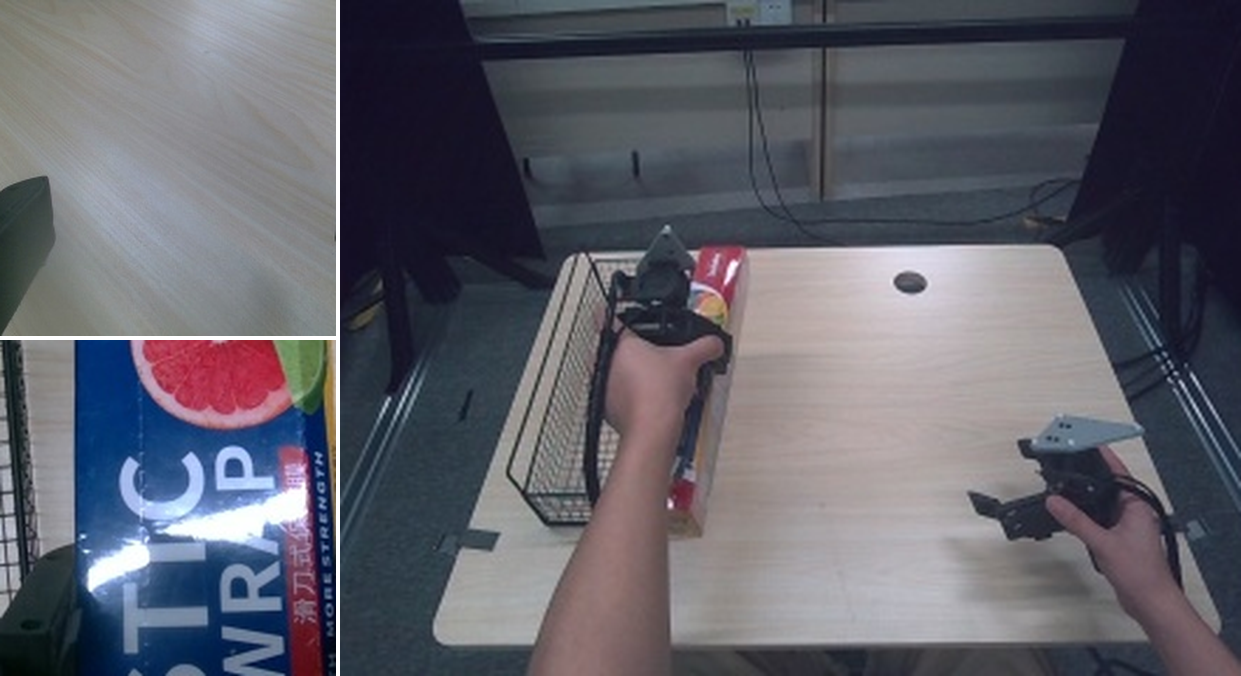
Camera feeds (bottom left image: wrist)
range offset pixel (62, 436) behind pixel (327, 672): 19 centimeters.
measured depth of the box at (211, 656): 8 centimeters.
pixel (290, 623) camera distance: 8 centimeters.
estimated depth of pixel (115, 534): 8 centimeters.
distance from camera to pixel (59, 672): 7 centimeters.
